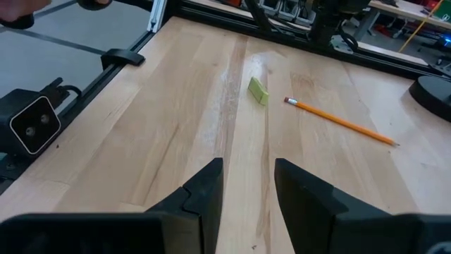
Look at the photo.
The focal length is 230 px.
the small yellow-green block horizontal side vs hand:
Right.
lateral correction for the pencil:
Right.
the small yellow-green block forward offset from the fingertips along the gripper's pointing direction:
26 cm.
